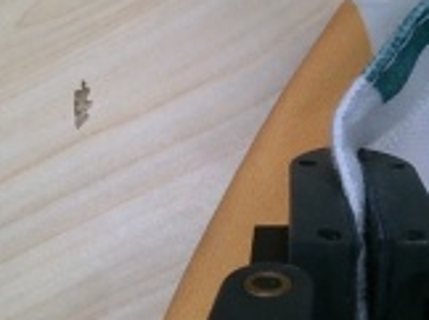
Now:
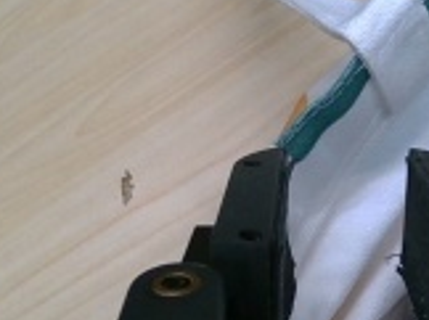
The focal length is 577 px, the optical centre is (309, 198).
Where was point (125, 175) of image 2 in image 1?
[81, 88]
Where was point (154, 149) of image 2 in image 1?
[124, 55]
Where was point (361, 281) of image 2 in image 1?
hidden
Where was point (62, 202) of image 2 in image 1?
out of view
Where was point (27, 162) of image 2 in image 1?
out of view
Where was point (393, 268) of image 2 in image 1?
out of view
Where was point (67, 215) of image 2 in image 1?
out of view
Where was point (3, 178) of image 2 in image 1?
out of view
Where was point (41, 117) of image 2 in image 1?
out of view
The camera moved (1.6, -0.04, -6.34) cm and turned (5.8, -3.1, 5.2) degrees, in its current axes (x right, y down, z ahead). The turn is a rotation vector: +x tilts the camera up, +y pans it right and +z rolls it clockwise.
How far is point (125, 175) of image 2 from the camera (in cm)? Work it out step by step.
In image 1: (81, 88)
Lens distortion: small
Without the rotation = (81, 88) rotated by (-5.8, 3.1, -5.2) degrees = (113, 168)
Shift in x = 113 - 125 = -12 px
Pixels from centre = 113 - 309 = -196 px
Depth = (focal length * move right - pixels from centre * move ahead) / shift = (577 * 1.6 - (-196) * (-6.34)) / (-12) = (923.2 - 1242.64) / (-12) = -319.44 / (-12) = 26.6 cm
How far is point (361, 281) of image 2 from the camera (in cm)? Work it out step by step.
In image 1: hidden, so can't triangulate
Depth by eye: about 18.2 cm
